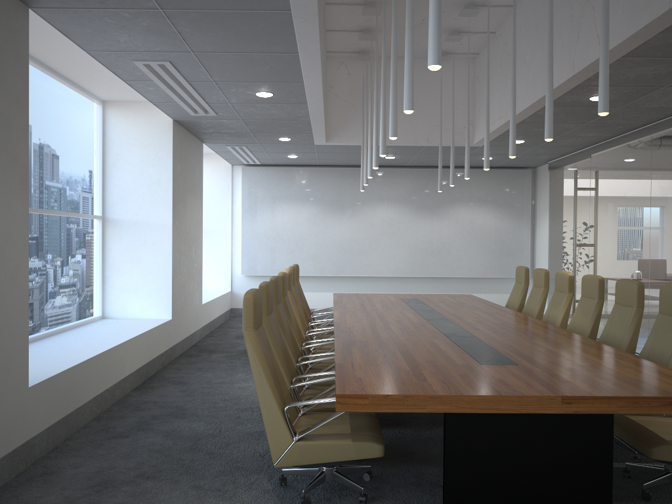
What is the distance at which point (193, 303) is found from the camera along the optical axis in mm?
9830

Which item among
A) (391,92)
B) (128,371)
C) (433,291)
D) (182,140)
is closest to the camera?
(391,92)

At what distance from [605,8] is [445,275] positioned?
31.6 ft

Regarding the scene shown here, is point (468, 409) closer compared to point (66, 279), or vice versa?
point (468, 409)

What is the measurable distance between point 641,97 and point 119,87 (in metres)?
6.53

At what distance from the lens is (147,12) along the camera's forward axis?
4502 mm

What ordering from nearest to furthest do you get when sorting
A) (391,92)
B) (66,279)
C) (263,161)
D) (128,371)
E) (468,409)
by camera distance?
1. (468,409)
2. (391,92)
3. (128,371)
4. (66,279)
5. (263,161)

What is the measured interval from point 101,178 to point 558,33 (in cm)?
631

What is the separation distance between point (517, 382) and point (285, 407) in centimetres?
147

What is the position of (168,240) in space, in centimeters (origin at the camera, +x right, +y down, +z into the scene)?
(-244, -17, 846)

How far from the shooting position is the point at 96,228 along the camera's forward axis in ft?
27.2

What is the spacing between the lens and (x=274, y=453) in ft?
12.4

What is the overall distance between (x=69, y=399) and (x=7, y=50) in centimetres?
294

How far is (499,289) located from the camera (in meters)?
13.5

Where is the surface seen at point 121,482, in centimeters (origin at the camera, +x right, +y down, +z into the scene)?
(-155, 166, 419)

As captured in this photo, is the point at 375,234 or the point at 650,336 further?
the point at 375,234

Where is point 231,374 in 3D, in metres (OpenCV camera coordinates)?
(-1.36, 1.60, 7.62)

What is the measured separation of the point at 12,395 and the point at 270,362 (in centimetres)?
192

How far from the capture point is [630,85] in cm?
643

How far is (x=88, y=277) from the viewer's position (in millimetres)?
8029

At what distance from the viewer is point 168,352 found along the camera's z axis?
831 centimetres

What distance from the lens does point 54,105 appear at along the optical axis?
7018 mm

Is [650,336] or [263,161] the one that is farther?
[263,161]
